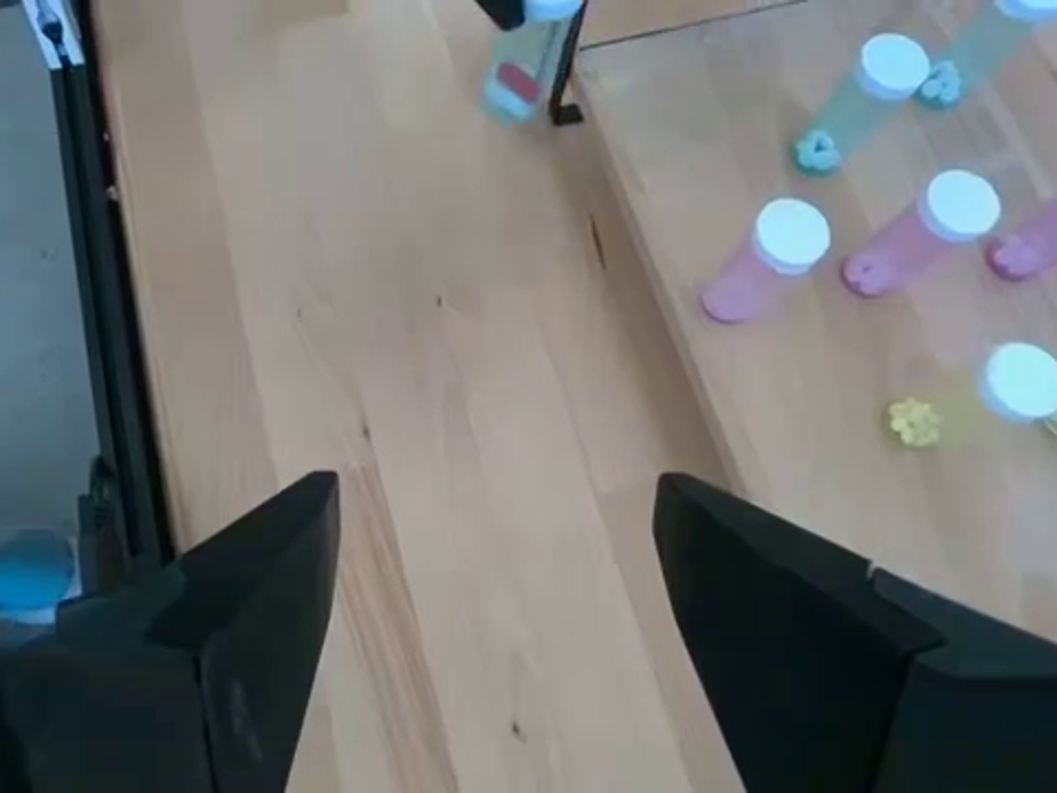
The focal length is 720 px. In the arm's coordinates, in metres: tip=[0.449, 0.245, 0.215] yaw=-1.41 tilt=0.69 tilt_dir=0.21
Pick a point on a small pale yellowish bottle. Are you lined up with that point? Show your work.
Small pale yellowish bottle: pixel (1007, 393)
Going straight down, the gripper lands at: (481, 597)
Offset right in the picture ≈ 0.177 m
Offset up in the picture ≈ 0.061 m
Picture right, in the arm's axes = (cos(yaw), sin(yaw)) = (cos(-1.41), sin(-1.41)) = (0.160, -0.987)
Picture up, in the arm's axes = (-sin(yaw), cos(yaw)) = (0.987, 0.160)
Move = offset right · picture right + offset up · picture up = 0.177 · (0.160, -0.987) + 0.061 · (0.987, 0.160) = (0.089, -0.165) m
Target = tip + move = (0.449, 0.245) + (0.089, -0.165) = (0.538, 0.080) m
Length of the move = √(0.089² + (-0.165)²) = 0.187 m
Lined up (within 0.02 m)? 0.187 ≥ 0.02, so no
